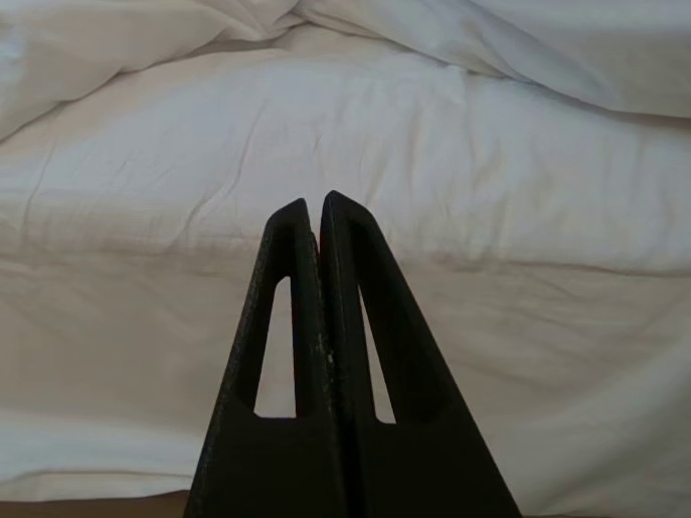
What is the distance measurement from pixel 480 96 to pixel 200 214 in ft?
0.709

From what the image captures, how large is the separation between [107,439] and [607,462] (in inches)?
14.48

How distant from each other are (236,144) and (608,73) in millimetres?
246

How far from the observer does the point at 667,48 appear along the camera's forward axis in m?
0.408

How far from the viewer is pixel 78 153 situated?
1.369 ft

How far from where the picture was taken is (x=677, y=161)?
0.431m

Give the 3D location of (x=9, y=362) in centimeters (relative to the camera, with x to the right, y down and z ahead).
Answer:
(-25.9, 8.0, 47.8)

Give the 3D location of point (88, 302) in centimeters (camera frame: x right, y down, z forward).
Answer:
(-17.8, 3.0, 43.4)

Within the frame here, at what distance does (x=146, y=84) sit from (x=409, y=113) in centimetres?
18.8

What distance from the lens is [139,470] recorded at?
50.7cm

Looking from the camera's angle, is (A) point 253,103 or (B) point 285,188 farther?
(A) point 253,103

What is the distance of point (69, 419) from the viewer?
0.507 m

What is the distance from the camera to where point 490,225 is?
407 mm

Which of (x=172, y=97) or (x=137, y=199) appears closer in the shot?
(x=137, y=199)

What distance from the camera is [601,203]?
0.416m

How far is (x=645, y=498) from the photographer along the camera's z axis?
0.495 meters

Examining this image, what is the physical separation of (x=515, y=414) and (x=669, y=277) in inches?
5.20

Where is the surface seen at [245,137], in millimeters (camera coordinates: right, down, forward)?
(-67, -80, 427)

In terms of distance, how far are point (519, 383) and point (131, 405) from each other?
28.5 centimetres

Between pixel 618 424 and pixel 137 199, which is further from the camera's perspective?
pixel 618 424

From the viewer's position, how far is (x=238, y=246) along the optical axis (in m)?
0.405
